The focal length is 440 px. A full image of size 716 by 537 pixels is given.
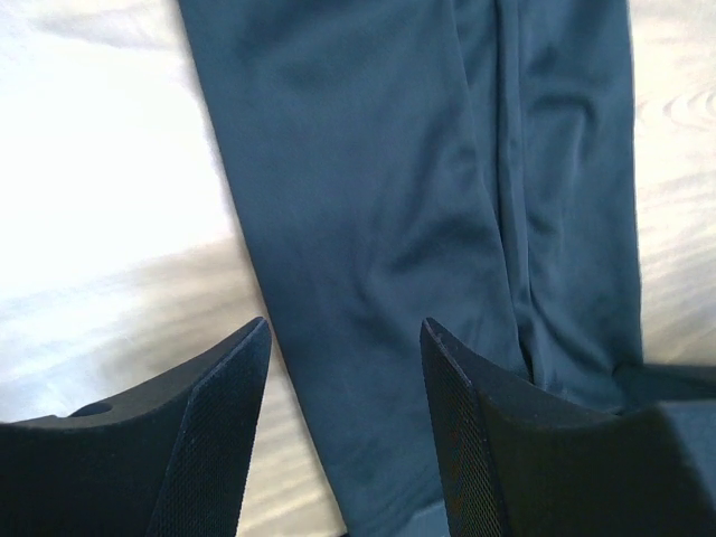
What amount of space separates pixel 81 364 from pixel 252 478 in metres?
0.090

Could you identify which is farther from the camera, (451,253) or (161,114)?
(451,253)

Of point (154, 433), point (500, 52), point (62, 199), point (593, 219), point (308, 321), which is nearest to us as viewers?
point (154, 433)

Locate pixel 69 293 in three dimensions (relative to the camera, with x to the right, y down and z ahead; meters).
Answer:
(-0.113, 0.008, 0.169)

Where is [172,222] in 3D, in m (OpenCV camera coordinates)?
(-0.078, -0.021, 0.180)

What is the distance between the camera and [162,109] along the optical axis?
0.573ft

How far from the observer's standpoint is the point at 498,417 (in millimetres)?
67

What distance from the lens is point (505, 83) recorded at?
0.223 m

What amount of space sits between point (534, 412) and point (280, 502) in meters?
0.174

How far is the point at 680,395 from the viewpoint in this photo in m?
0.238

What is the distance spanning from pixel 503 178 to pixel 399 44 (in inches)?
3.34

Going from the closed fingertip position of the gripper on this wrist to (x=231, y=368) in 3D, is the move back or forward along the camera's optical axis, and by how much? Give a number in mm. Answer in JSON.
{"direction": "back", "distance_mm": 43}

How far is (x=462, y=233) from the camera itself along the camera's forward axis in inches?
8.78

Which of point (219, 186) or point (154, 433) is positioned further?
point (219, 186)

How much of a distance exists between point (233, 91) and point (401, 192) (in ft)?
0.285

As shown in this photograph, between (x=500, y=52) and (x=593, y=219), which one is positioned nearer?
(x=500, y=52)

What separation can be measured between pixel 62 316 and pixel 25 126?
71 millimetres

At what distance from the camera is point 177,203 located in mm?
180

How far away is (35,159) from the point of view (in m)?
0.161

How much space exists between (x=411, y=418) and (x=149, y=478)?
17.6cm

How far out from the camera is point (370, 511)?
224mm

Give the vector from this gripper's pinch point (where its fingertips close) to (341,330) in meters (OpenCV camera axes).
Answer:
(-0.003, 0.008, 0.059)

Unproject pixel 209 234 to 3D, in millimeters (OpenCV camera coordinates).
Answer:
(-64, -17, 185)

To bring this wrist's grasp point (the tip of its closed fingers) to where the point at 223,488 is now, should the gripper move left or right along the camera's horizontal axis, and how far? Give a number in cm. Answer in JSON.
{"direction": "left", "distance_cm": 2.5}

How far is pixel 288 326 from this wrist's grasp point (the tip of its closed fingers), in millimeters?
57

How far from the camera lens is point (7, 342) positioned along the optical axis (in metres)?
0.163

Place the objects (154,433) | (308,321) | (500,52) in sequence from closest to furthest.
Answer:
(154,433), (308,321), (500,52)
